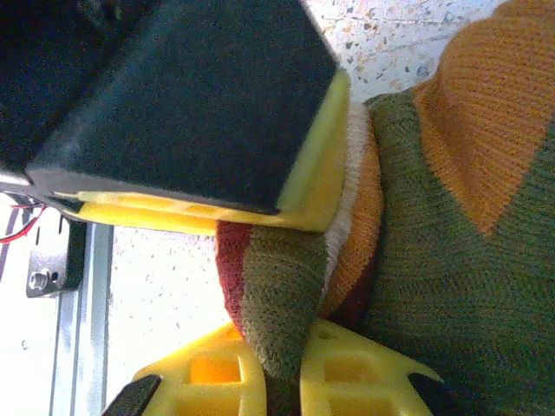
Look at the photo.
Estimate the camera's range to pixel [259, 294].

about 7.0 cm

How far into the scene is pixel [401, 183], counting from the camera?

about 8.9 cm

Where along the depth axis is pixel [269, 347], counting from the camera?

about 6.6 cm

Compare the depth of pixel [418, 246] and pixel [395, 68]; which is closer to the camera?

pixel [418, 246]

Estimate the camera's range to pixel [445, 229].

about 8.0 cm

